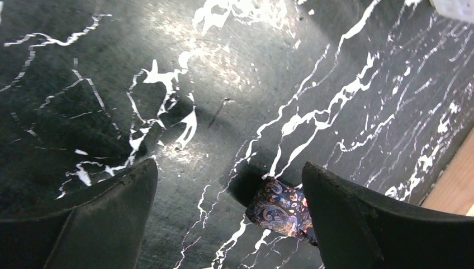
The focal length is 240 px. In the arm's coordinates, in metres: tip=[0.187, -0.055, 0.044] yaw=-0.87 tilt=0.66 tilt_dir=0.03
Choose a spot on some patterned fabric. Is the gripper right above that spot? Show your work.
Patterned fabric: pixel (277, 211)
Where the gripper would land: (209, 146)
Offset right in the image ≈ 0.039 m
Offset up in the image ≈ -0.046 m
Image right, in the arm's axes = (cos(yaw), sin(yaw)) = (cos(-0.87), sin(-0.87)) = (0.645, -0.764)
Image up, in the arm's axes = (-sin(yaw), cos(yaw)) = (0.764, 0.645)
Move = offset right * image right + offset up * image up = 0.039 * (0.645, -0.764) + (-0.046) * (0.764, 0.645) = (-0.010, -0.059) m
Target = tip + move = (0.187, -0.055) + (-0.010, -0.059) = (0.177, -0.114) m
Length of the move = sqrt((-0.010)^2 + (-0.059)^2) = 0.060 m
Lined up (within 0.02 m)? 0.060 >= 0.02, so no
